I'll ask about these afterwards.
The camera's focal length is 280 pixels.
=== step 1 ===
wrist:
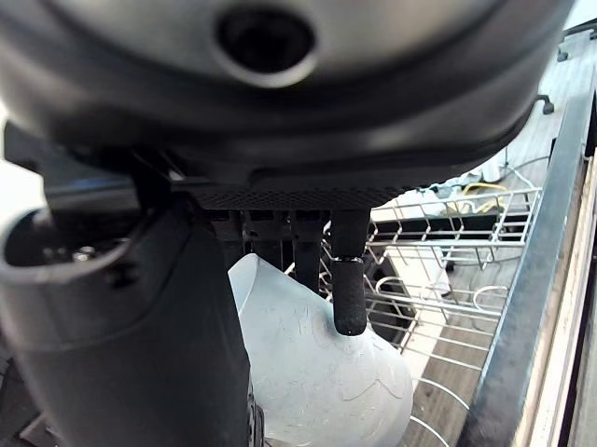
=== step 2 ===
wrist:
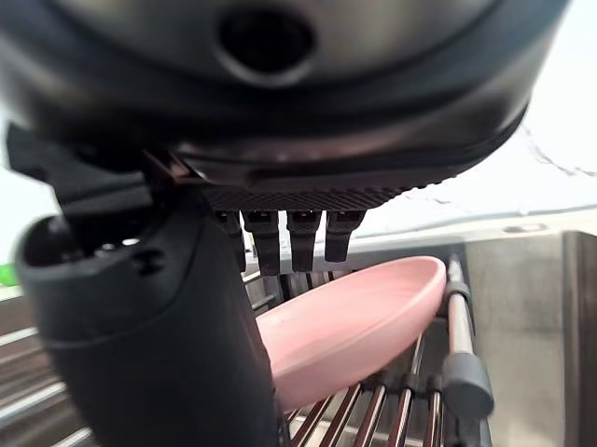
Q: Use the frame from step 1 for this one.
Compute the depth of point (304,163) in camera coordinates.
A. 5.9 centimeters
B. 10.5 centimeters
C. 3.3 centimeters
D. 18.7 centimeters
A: A.
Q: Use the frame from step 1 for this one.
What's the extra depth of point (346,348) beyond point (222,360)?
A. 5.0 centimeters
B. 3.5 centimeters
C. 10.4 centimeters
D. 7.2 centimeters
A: D.
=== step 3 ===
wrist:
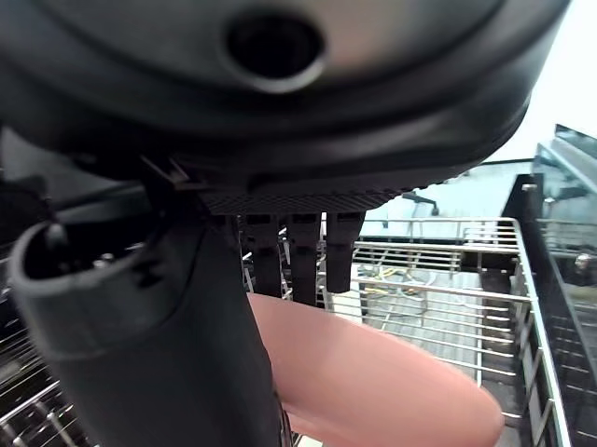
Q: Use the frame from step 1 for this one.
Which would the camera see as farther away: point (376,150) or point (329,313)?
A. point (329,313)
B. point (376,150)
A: A.
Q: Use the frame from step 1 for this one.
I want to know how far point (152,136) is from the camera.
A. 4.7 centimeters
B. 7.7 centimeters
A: A.
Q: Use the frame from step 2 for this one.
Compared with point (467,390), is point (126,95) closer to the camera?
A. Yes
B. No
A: A.
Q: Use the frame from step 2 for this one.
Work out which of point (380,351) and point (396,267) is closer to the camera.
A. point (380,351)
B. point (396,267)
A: A.
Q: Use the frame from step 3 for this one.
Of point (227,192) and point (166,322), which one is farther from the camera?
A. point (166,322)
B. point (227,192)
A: B.
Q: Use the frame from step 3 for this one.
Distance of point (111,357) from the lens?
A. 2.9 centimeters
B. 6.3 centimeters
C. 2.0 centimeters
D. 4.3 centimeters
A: D.
